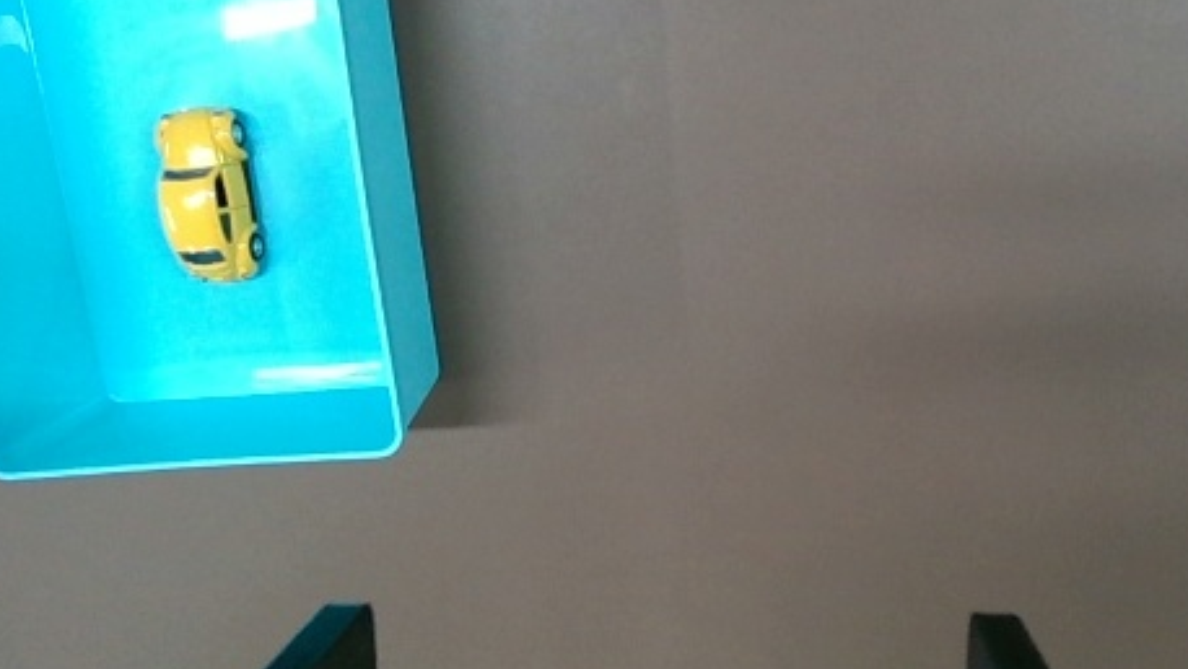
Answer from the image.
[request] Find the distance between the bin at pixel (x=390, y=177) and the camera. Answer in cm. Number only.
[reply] 57.2
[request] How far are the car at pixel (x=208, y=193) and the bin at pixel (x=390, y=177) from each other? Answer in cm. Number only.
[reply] 11.0
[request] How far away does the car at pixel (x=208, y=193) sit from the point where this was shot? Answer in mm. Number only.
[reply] 581
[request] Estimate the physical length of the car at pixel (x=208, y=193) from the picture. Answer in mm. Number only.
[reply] 103
